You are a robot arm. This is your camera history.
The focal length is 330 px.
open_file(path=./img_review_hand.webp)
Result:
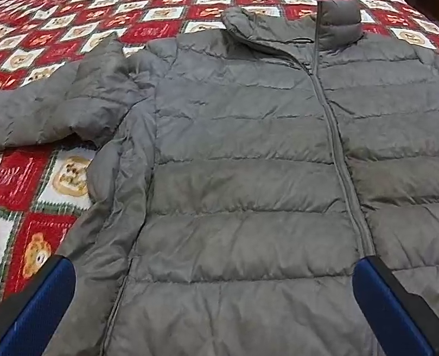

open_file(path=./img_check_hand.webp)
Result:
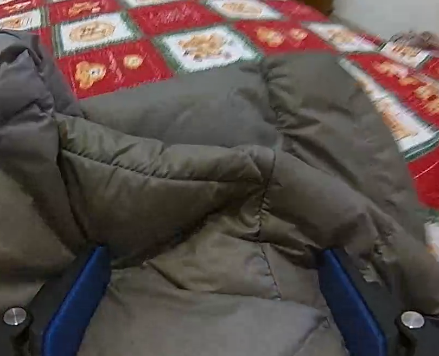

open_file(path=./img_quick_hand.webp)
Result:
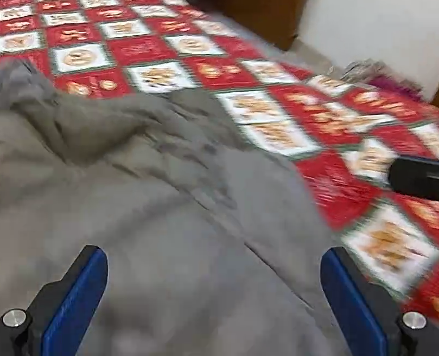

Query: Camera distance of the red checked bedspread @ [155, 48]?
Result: It's about 500 mm away.
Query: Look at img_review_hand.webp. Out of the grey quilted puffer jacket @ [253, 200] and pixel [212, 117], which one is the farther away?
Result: That's pixel [212, 117].
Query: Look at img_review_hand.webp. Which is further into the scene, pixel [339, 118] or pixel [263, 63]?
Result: Farther: pixel [263, 63]
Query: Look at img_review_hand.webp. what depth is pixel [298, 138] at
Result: It's roughly 299 mm from the lens.
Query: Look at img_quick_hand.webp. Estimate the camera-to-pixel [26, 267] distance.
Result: 187 mm from the camera.
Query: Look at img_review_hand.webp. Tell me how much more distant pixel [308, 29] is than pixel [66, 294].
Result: My estimate is 378 mm.
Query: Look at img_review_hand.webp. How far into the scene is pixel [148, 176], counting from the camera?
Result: Approximately 280 mm.
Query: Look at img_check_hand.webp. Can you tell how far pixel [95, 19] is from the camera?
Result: About 357 mm.
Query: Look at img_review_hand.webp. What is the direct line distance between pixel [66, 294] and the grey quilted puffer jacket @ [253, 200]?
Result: roughly 173 mm
